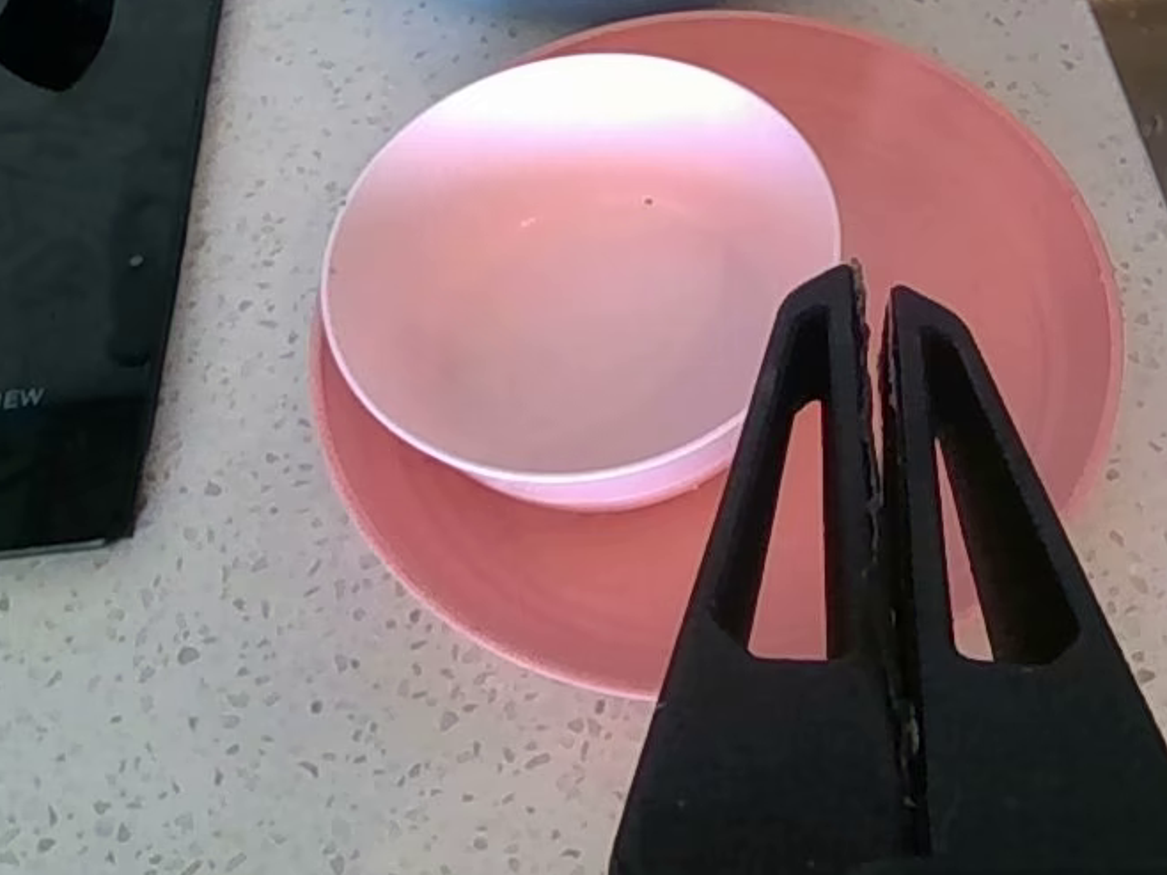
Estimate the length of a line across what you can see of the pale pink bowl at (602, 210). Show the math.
True span ≈ 12.1 cm
Endpoints: (462, 470), (681, 65)
Apparent span = √((681 − 462)² + (470 − 65)²) = 460 px
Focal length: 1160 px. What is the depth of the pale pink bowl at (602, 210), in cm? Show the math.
Depth = focal length × true span ÷ apparent span = 1160 × 12.1 ÷ 460 = 30.5 cm
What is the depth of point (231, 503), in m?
0.310
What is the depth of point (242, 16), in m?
0.393
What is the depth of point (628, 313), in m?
0.321
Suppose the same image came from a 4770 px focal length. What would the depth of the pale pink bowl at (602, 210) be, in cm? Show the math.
Depth = focal length × true span ÷ apparent span = 4770 × 12.1 ÷ 460 = 125.5 cm
